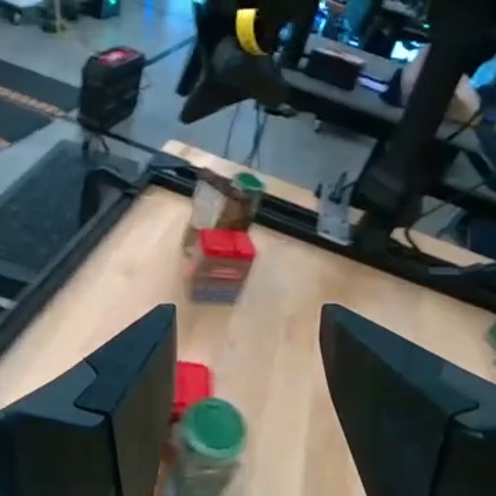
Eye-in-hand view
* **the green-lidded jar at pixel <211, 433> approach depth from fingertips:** 13.9 cm
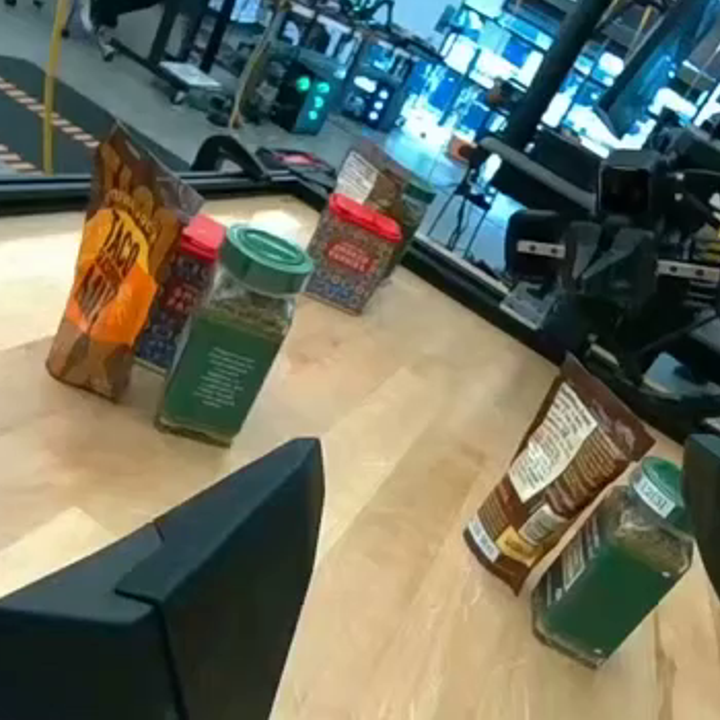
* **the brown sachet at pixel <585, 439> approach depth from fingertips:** 21.2 cm
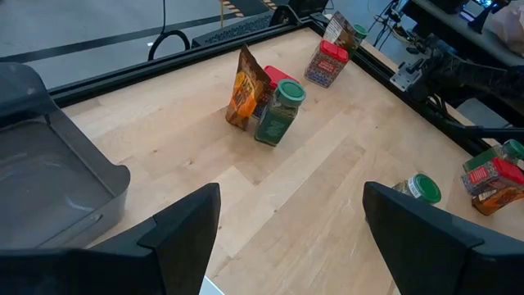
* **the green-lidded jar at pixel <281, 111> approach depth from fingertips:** 28.6 cm
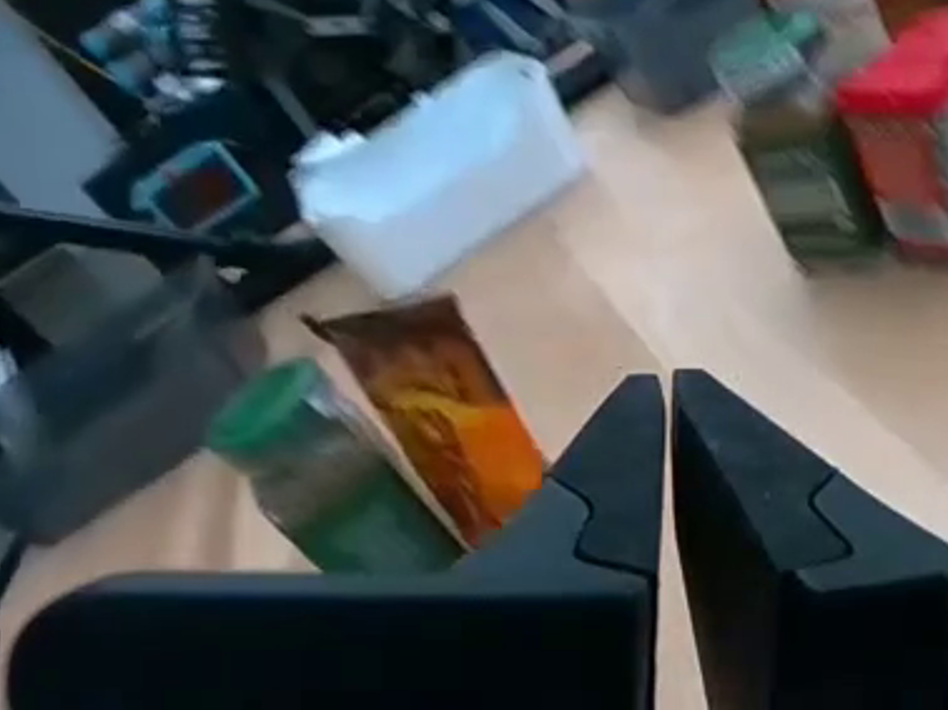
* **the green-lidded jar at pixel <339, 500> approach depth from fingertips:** 13.4 cm
